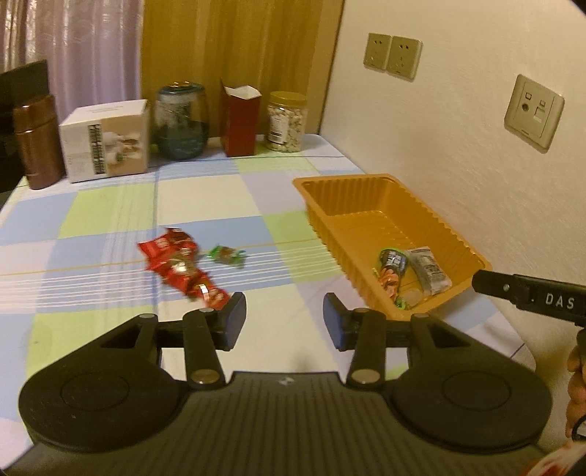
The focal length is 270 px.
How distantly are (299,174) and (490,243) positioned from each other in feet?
1.310

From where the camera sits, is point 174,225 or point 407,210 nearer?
point 174,225

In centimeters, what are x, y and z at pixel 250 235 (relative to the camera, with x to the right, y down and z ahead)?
(-5.1, 0.5, 40.4)

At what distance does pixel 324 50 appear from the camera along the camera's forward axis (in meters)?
0.622

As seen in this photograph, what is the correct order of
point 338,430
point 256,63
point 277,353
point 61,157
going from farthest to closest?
1. point 256,63
2. point 61,157
3. point 277,353
4. point 338,430

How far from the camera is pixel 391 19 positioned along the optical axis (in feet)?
1.399

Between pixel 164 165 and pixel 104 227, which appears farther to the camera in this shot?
pixel 164 165

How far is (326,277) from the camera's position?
0.357m

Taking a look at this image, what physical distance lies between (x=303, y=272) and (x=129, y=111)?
449mm

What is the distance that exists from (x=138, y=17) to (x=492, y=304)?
5.487 feet

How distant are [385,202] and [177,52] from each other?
22.42 inches

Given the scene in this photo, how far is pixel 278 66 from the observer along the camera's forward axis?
0.617 metres

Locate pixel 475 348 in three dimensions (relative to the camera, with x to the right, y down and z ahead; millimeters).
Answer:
(57, 35, 61)

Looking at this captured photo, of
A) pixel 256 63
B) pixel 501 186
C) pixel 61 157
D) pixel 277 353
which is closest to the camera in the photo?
pixel 277 353

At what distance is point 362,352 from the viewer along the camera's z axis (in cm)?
7.2

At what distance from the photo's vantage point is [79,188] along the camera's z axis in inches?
17.29

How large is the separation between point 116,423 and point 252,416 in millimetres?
30

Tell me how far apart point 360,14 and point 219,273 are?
26.61 inches

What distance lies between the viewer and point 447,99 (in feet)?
1.231

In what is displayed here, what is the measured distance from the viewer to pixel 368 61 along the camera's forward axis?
0.529 meters

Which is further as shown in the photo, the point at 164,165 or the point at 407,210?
the point at 164,165

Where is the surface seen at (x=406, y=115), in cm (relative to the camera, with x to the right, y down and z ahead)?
(24.4, -23.3, 47.5)

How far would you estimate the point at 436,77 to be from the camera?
38.1 centimetres
